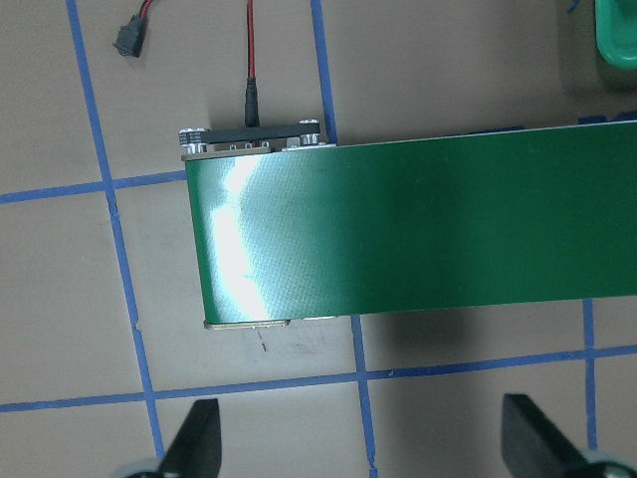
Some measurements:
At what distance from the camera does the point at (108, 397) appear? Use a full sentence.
The camera's distance to the point at (108, 397) comes out to 526mm.
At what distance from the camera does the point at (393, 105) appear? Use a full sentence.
The camera's distance to the point at (393, 105) comes out to 455mm.
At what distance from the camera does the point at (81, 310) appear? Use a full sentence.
The camera's distance to the point at (81, 310) comes out to 510mm.
